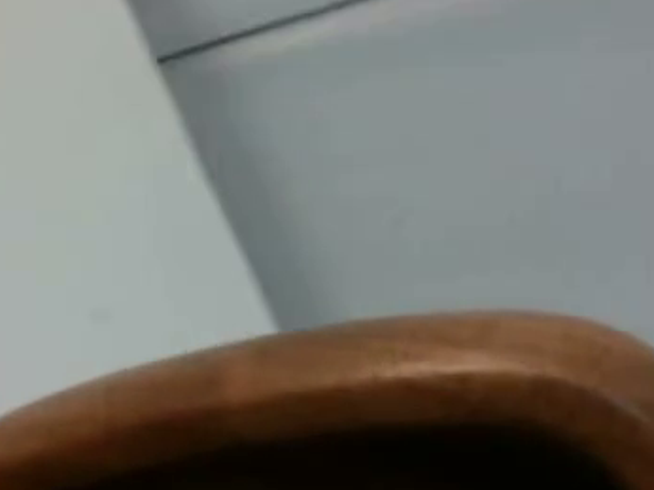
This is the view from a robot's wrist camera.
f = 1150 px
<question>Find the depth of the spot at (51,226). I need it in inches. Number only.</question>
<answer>18</answer>
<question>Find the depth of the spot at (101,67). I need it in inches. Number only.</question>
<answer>20</answer>
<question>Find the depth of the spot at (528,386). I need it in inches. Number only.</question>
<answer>4</answer>
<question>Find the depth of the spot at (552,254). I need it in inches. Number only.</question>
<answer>21</answer>
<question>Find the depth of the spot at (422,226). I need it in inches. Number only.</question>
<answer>22</answer>
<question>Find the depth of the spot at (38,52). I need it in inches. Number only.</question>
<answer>19</answer>
